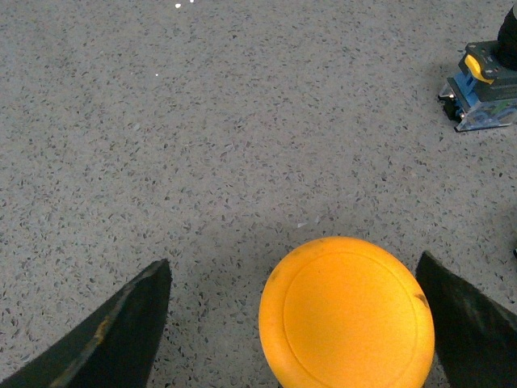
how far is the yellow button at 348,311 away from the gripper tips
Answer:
From the fingertips, the distance to the yellow button at 348,311 comes to 3.2 centimetres.
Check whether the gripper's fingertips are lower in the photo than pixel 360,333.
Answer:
No.
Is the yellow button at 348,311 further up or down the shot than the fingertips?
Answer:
In the shot, the yellow button at 348,311 appears further down.
